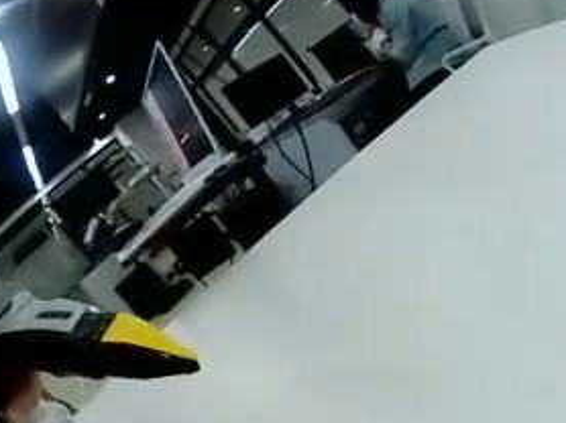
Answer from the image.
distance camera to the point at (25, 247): 4.4 m
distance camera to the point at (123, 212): 3.9 m
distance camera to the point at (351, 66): 3.2 m
